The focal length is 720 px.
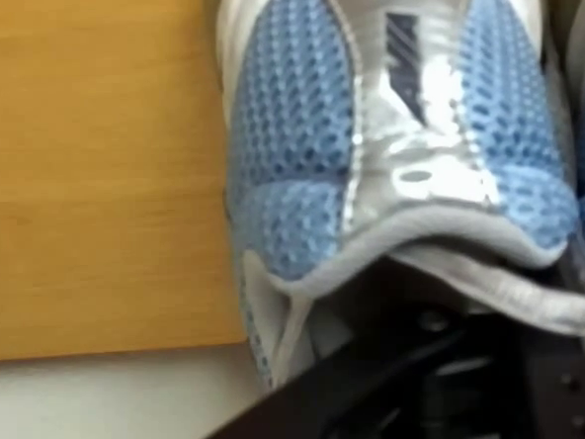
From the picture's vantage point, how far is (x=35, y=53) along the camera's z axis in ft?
0.724

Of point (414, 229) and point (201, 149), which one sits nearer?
point (414, 229)

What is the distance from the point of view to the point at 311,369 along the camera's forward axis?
0.361 feet

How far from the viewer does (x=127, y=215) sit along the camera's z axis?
0.281 m

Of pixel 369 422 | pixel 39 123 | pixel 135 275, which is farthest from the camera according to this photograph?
pixel 135 275

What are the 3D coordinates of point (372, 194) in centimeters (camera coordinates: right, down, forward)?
(1.3, -0.4, 11.9)

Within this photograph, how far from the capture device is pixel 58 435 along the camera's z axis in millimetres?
362

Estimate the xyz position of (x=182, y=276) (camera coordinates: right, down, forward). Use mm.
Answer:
(-43, 23, 311)

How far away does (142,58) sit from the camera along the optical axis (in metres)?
0.218

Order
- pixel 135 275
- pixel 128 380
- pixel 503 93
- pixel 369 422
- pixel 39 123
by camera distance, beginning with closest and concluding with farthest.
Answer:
pixel 369 422 < pixel 503 93 < pixel 39 123 < pixel 135 275 < pixel 128 380

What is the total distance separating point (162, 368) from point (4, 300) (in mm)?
77

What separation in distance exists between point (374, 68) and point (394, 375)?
0.177 ft

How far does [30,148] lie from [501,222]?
0.183 meters

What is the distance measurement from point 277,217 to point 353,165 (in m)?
0.016

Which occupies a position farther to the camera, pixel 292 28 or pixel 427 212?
pixel 292 28

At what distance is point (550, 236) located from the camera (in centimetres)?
11.8

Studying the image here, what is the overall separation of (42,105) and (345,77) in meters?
0.136

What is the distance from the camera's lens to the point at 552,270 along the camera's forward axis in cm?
12.2

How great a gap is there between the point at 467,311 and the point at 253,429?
0.046 metres

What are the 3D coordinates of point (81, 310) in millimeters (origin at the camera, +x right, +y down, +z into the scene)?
(-88, 39, 334)

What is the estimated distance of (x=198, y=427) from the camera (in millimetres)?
349

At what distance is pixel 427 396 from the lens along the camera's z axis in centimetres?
11.6
